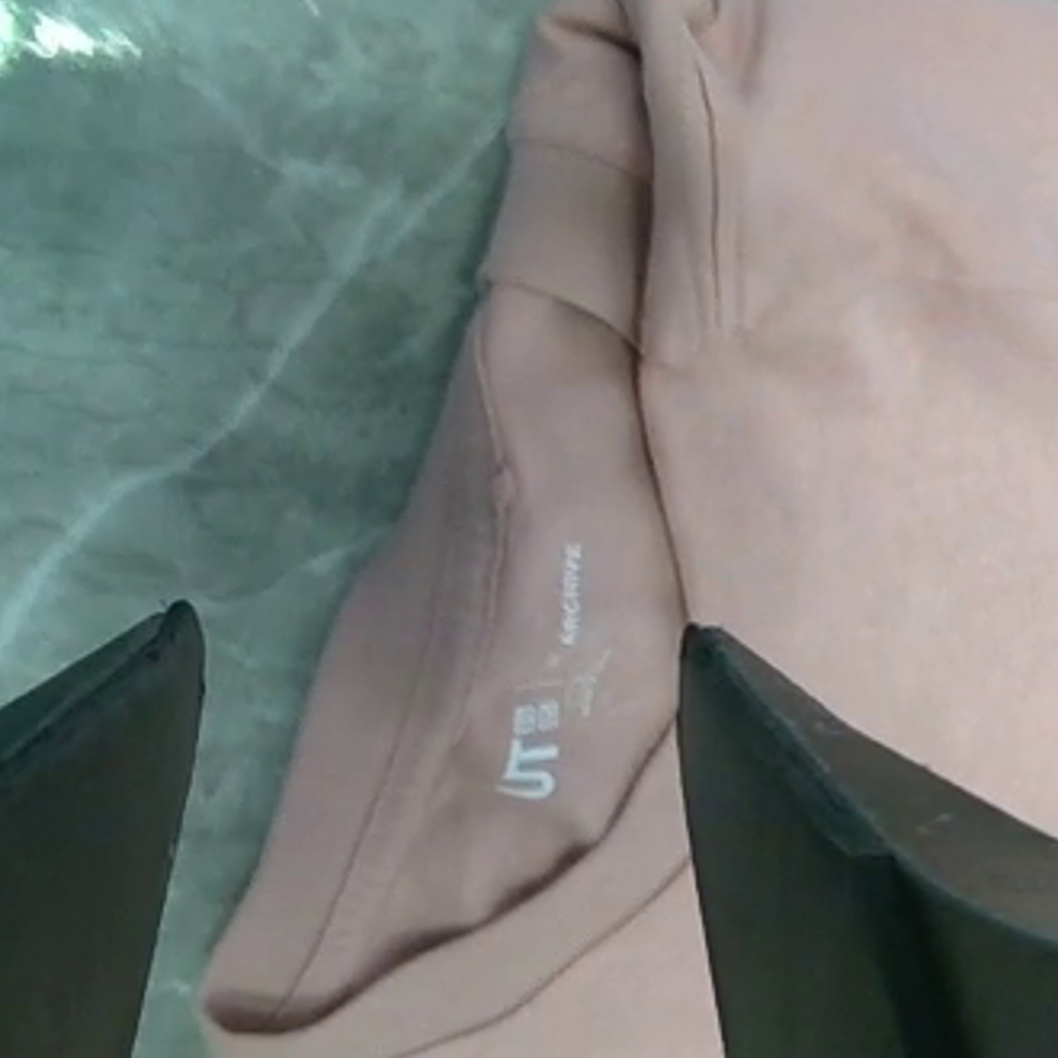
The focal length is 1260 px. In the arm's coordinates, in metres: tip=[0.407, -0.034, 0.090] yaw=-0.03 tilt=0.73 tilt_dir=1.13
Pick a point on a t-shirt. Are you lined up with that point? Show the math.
T-shirt: pixel (1021, 360)
Going straight down, the gripper lands at: (310, 505)
Error right in the image ≈ 0.142 m
Error up in the image ≈ 0.022 m
Image right, in the arm's axes = (cos(yaw), sin(yaw)) = (cos(-0.03), sin(-0.03)) = (1.000, -0.030)
Image up, in the arm's axes = (-sin(yaw), cos(yaw)) = (0.030, 1.000)
Move = error right × image right + error up × image up = 0.142 × (1.000, -0.030) + 0.022 × (0.030, 1.000) = (0.143, 0.018) m
New position = tip + move = (0.407, -0.034) + (0.143, 0.018) = (0.550, -0.016) m
Distance to move = √(0.143² + 0.018²) = 0.144 m
Lined up (within 0.02 m)? 0.144 ≥ 0.02, so no
